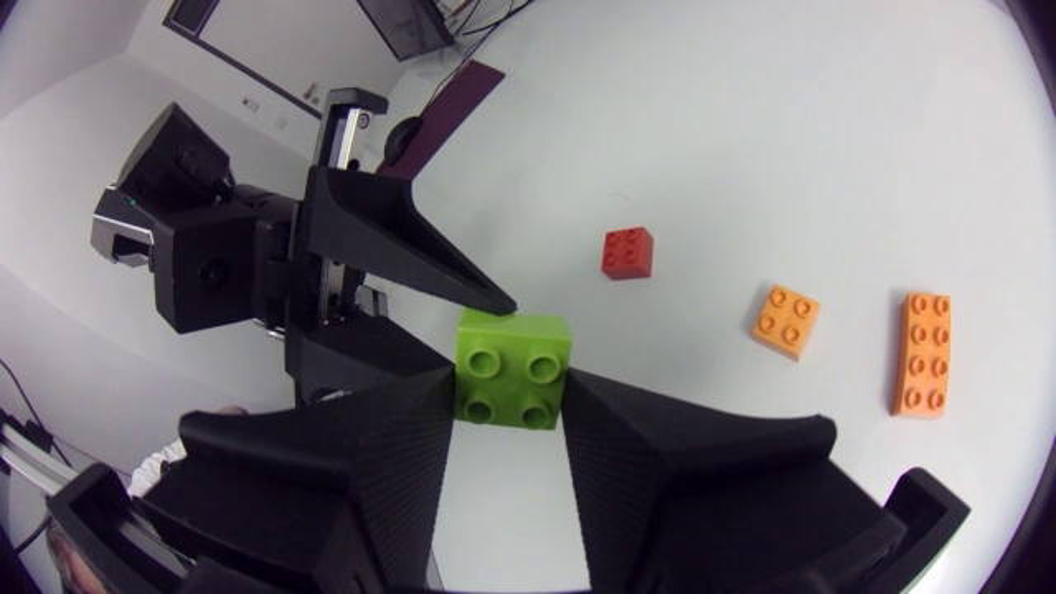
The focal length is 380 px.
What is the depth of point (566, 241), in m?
0.322
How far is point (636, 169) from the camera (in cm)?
30.0
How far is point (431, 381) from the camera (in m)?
0.085
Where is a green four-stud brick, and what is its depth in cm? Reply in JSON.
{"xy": [513, 370], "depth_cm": 10.2}
